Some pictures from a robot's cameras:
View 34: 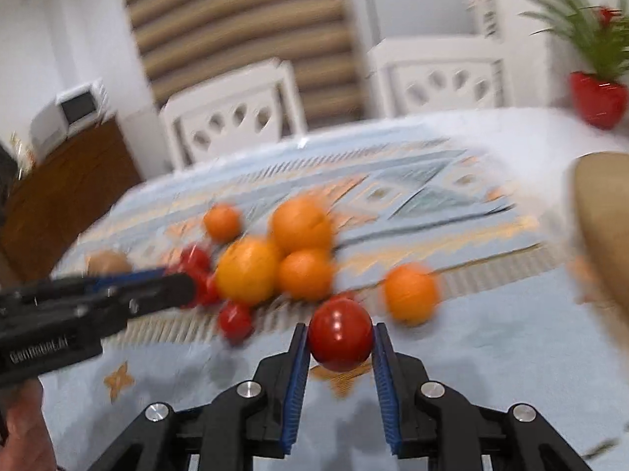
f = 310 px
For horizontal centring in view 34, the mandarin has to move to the left.
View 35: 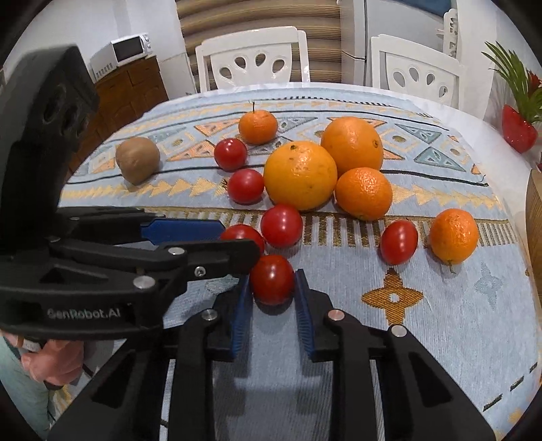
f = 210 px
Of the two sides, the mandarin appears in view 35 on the right.
